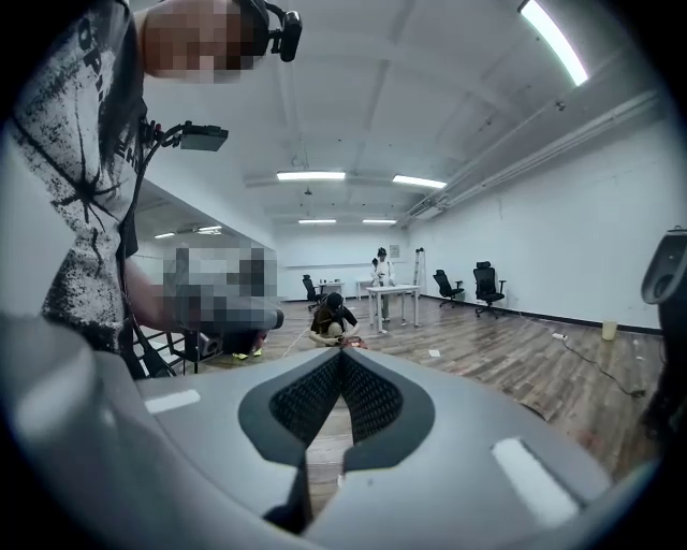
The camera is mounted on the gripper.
distance from camera to point [228, 170] in m? Tell me briefly.
2.72 m or so.
distance from camera to point [417, 223] in m? Tell me briefly.
5.87 m or so.
distance from camera to point [429, 170] in m? Tell me briefly.
3.52 m or so.
distance from camera to point [355, 146] in m? Tell me briefly.
2.91 m or so.
distance from camera to point [281, 339] in m? Tell me briefly.
2.56 m or so.
distance from camera to point [361, 280] in m? Tell me briefly.
6.10 m or so.
For the log: distance between point [281, 339] and point [228, 170] in m? Tell me briefly.
Straight line: 3.62 m.
Does point [477, 332] fall at a range of less than 1 m from the camera?
Nope.
